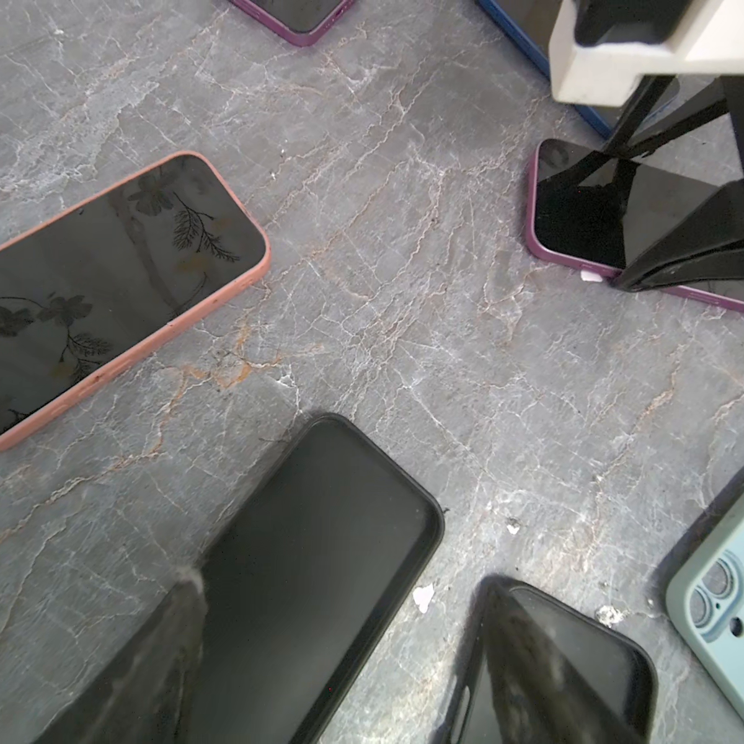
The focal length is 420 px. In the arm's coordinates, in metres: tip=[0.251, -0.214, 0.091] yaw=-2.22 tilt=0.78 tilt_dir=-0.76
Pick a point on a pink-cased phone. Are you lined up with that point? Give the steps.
Pink-cased phone: at (245, 280)
Spot straight below the gripper: (319, 563)
Offset right in the picture: about -0.035 m
Offset up in the picture: about 0.118 m
Picture right, in the arm's axes = (cos(yaw), sin(yaw)) = (cos(-2.22), sin(-2.22)) = (-0.605, -0.797)
Picture up, in the arm's axes = (-sin(yaw), cos(yaw)) = (0.797, -0.605)
Move = offset right * picture right + offset up * picture up = -0.035 * (-0.605, -0.797) + 0.118 * (0.797, -0.605) = (0.115, -0.043) m
New position = tip + move = (0.251, -0.214) + (0.115, -0.043) = (0.366, -0.257) m
Length of the move = sqrt(0.115^2 + (-0.043)^2) = 0.123 m
Lined up (within 0.02 m)? 0.123 >= 0.02, so no
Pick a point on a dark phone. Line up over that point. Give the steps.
Dark phone: at (315, 562)
Spot straight below the gripper: (319, 563)
Offset right in the picture: about -0.001 m
Offset up in the picture: about 0.002 m
Picture right, in the arm's axes = (cos(yaw), sin(yaw)) = (cos(-2.22), sin(-2.22)) = (-0.605, -0.797)
Picture up, in the arm's axes = (-sin(yaw), cos(yaw)) = (0.797, -0.605)
Move = offset right * picture right + offset up * picture up = -0.001 * (-0.605, -0.797) + 0.002 * (0.797, -0.605) = (0.002, 0.000) m
New position = tip + move = (0.251, -0.214) + (0.002, 0.000) = (0.253, -0.214) m
Length of the move = sqrt(0.002^2 + 0.000^2) = 0.002 m
Already lined up (within 0.02 m)? 0.002 < 0.02, so yes
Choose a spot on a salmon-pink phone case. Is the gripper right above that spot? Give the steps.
Salmon-pink phone case: at (59, 311)
Spot straight below the gripper: (319, 563)
Offset right in the picture: about -0.114 m
Offset up in the picture: about 0.098 m
Picture right, in the arm's axes = (cos(yaw), sin(yaw)) = (cos(-2.22), sin(-2.22)) = (-0.605, -0.797)
Picture up, in the arm's axes = (-sin(yaw), cos(yaw)) = (0.797, -0.605)
Move = offset right * picture right + offset up * picture up = -0.114 * (-0.605, -0.797) + 0.098 * (0.797, -0.605) = (0.147, 0.032) m
New position = tip + move = (0.251, -0.214) + (0.147, 0.032) = (0.398, -0.182) m
Length of the move = sqrt(0.147^2 + 0.032^2) = 0.150 m
Lined up (within 0.02 m)? 0.150 >= 0.02, so no
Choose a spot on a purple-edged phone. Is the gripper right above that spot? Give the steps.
Purple-edged phone: at (593, 223)
Spot straight below the gripper: (319, 563)
Offset right in the picture: about 0.149 m
Offset up in the picture: about 0.158 m
Picture right, in the arm's axes = (cos(yaw), sin(yaw)) = (cos(-2.22), sin(-2.22)) = (-0.605, -0.797)
Picture up, in the arm's axes = (-sin(yaw), cos(yaw)) = (0.797, -0.605)
Move = offset right * picture right + offset up * picture up = 0.149 * (-0.605, -0.797) + 0.158 * (0.797, -0.605) = (0.036, -0.214) m
New position = tip + move = (0.251, -0.214) + (0.036, -0.214) = (0.287, -0.428) m
Length of the move = sqrt(0.036^2 + (-0.214)^2) = 0.217 m
Lined up (within 0.02 m)? 0.217 >= 0.02, so no
